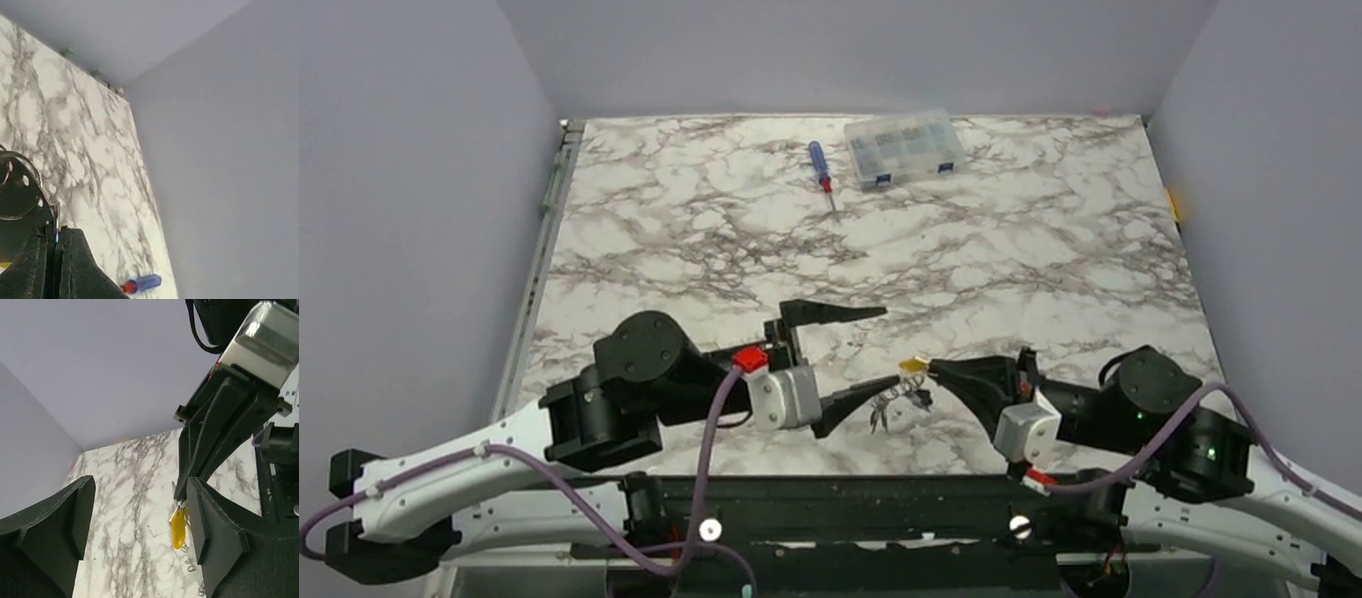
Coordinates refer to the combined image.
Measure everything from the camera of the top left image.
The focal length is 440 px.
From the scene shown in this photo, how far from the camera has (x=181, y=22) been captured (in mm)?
984

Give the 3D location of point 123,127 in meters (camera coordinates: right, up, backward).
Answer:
(-0.059, 0.049, -0.985)

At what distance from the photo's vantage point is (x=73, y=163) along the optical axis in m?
0.747

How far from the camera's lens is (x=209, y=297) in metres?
0.819

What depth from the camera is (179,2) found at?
93.7 cm

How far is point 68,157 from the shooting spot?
0.739 m

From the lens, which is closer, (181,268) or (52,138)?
(52,138)

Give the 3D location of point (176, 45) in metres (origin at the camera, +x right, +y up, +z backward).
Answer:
(0.057, 0.236, -1.040)

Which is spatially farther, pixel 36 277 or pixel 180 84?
pixel 180 84

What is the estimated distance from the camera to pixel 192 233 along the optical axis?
34.71 inches

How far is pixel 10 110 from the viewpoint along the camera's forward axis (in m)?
0.662

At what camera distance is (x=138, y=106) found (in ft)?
3.521

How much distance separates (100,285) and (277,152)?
2.596ft

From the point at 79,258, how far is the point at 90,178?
26.34 inches

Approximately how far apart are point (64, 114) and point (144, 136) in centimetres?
28.2

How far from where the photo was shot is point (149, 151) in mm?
1009

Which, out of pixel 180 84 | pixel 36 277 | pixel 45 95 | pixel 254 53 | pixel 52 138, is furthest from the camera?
pixel 180 84

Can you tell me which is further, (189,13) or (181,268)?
(189,13)

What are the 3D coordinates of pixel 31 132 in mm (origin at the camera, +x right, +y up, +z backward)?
(-188, 27, -682)

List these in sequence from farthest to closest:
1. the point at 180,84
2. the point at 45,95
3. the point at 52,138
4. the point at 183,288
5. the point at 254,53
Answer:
the point at 180,84, the point at 254,53, the point at 183,288, the point at 45,95, the point at 52,138

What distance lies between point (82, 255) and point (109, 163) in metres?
0.746

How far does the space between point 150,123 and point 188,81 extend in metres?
0.125

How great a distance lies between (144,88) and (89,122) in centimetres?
26.3
